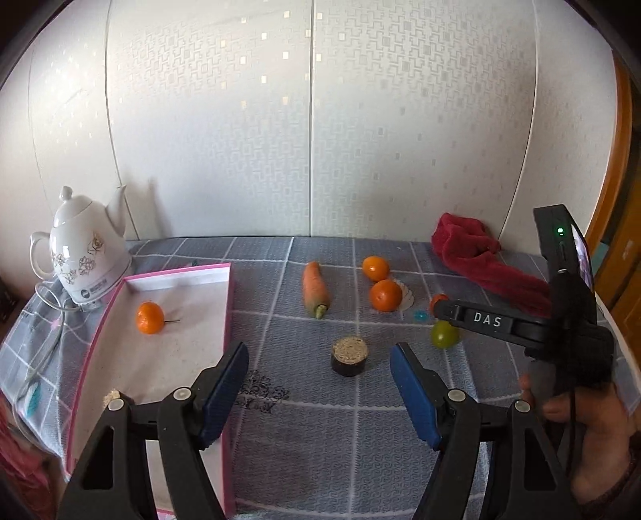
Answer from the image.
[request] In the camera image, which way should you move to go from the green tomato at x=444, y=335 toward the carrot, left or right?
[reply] left
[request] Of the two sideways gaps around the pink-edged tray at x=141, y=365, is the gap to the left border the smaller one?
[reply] yes
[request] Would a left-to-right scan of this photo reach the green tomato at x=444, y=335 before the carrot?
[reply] no
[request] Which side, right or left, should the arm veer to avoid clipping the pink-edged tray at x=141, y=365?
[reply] right
